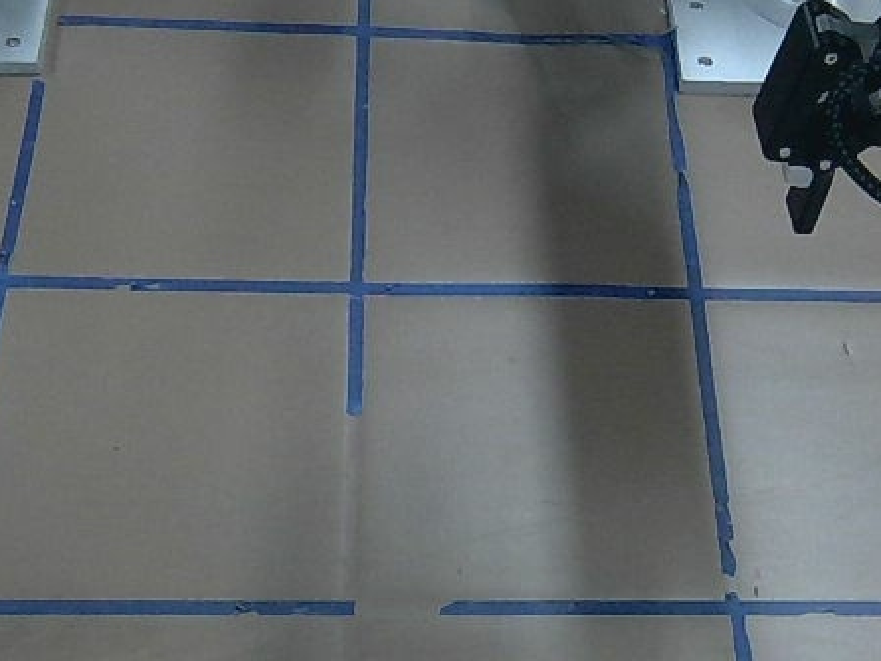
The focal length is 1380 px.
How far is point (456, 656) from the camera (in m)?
0.837
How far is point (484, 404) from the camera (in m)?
0.927
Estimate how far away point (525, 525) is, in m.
0.883
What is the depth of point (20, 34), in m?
1.052
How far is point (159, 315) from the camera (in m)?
0.948
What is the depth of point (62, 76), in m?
1.050
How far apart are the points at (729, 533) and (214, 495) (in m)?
0.332
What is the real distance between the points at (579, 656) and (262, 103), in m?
0.485
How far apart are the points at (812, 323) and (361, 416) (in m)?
0.326
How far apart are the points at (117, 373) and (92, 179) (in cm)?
16.5
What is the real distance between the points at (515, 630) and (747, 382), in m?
0.244
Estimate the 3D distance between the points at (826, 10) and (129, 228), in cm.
60.5
